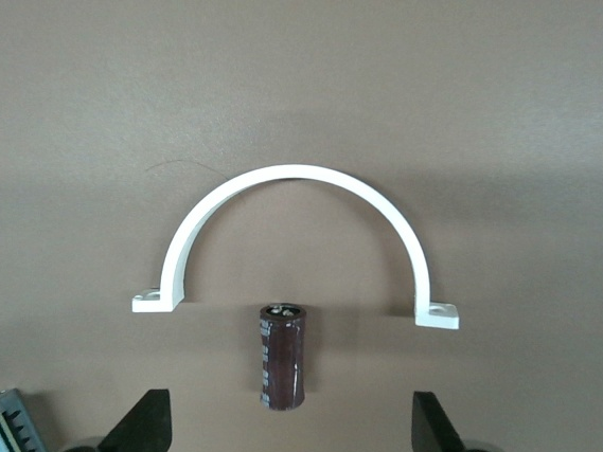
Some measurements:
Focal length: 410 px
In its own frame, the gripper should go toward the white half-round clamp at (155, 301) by 9 centimeters to the left and 3 centimeters up.
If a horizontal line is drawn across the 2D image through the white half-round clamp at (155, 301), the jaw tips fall below it.
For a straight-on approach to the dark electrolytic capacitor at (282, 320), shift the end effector 1 centimeter to the left and 2 centimeters up.
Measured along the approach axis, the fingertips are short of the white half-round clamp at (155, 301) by 8 centimeters.
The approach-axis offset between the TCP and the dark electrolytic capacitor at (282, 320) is 8 centimeters.
